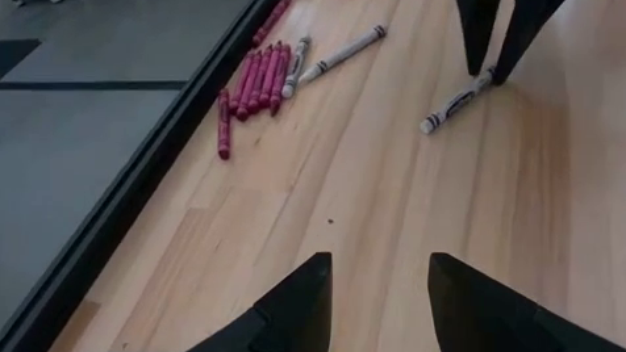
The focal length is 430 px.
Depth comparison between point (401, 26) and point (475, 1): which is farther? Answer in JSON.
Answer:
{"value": "point (401, 26)"}
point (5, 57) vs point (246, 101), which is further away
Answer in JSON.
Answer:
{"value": "point (5, 57)"}
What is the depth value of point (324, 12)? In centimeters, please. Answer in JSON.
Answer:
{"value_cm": 42.5}
